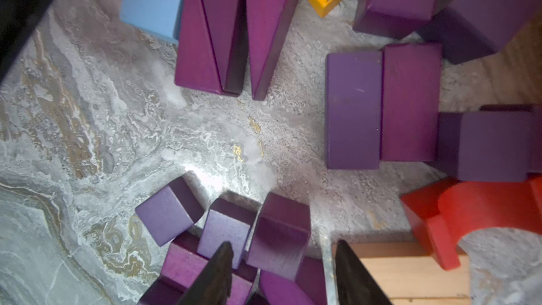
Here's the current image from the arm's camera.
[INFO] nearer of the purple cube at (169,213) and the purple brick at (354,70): the purple brick
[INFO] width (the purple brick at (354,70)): 3.0 cm
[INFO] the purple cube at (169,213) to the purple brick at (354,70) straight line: 13.7 cm
